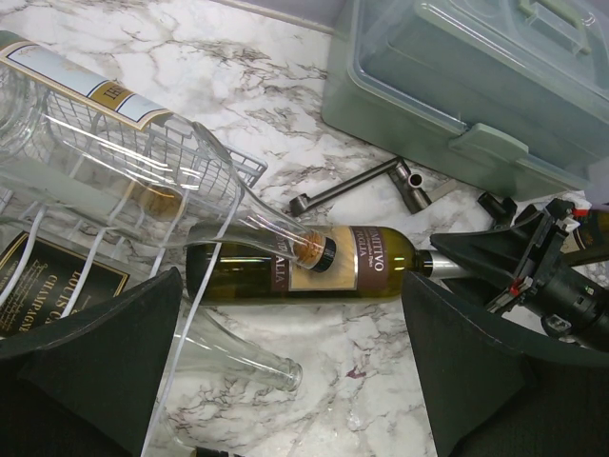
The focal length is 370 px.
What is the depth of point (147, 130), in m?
0.217
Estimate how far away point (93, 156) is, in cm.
22.2
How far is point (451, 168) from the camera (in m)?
0.562
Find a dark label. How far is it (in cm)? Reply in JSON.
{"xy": [36, 302], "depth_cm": 25.5}
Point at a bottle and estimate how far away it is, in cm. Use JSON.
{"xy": [89, 148], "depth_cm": 21.9}
